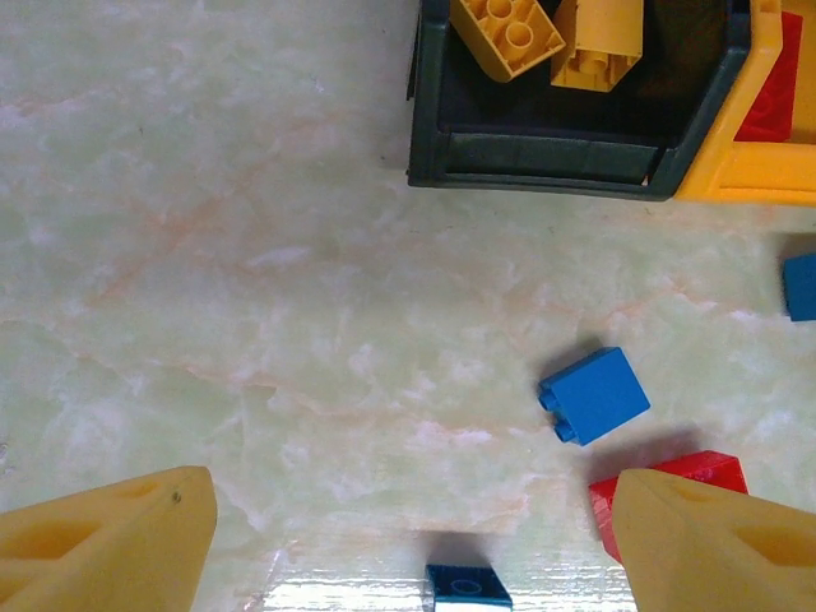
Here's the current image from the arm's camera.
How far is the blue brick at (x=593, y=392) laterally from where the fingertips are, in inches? Right: 3 in.
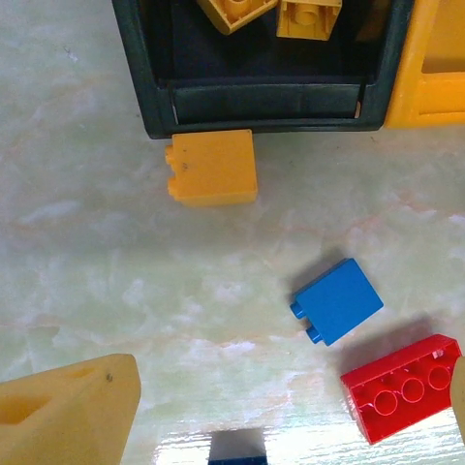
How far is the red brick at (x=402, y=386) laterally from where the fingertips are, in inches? Right: 2 in.
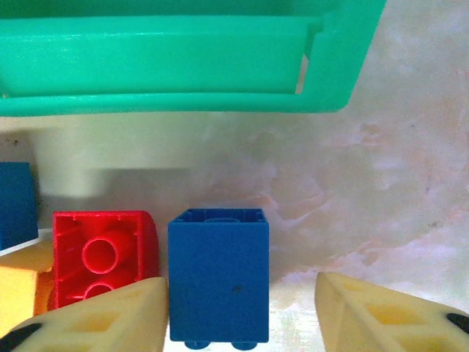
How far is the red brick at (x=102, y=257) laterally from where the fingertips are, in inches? Left: 2 in.
